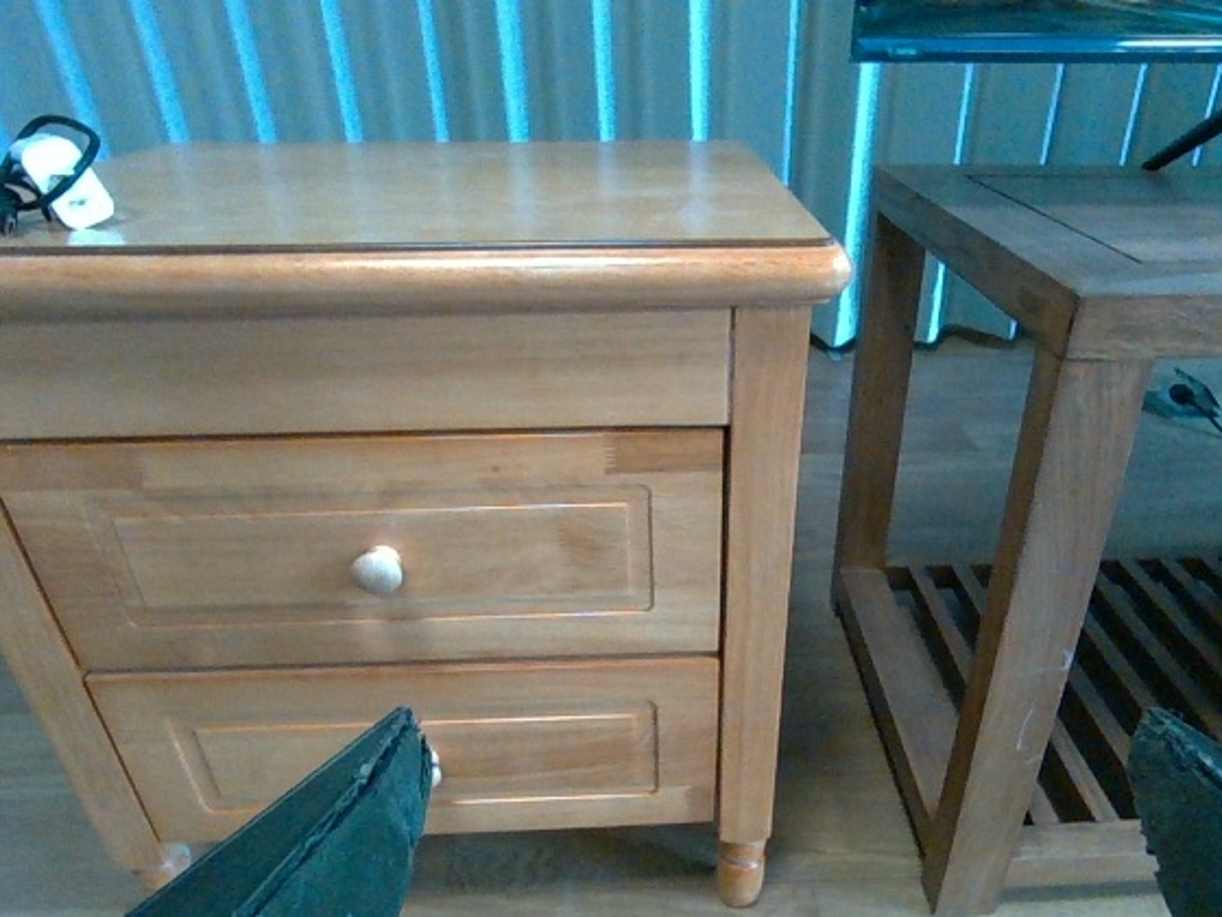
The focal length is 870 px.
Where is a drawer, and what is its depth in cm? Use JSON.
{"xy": [193, 555], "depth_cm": 46.3}
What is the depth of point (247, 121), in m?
1.39
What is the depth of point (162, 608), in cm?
48.0
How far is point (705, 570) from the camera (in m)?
0.49
